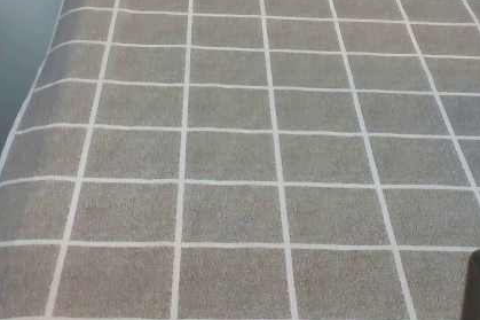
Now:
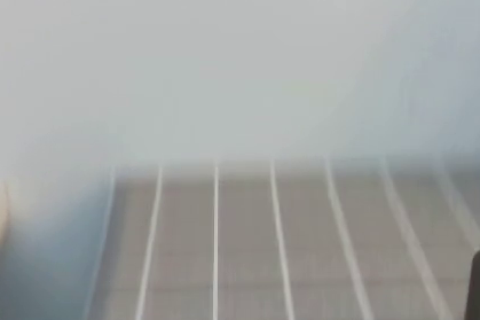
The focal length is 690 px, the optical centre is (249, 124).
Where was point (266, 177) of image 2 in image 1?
out of view
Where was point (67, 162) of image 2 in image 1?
out of view
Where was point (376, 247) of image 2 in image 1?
[360, 20]
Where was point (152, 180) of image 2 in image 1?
out of view
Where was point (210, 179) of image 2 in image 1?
out of view
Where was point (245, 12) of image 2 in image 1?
out of view
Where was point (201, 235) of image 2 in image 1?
out of view
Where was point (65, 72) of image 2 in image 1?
out of view
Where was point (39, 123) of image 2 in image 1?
out of view
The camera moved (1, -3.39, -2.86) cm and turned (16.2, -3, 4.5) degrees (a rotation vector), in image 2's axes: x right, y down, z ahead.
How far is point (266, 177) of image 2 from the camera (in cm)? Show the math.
Match in image 1: out of view, so can't triangulate
Depth ≈ 63.0 cm
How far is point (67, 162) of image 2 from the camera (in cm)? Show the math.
Match in image 1: out of view, so can't triangulate
Depth ≈ 62.8 cm
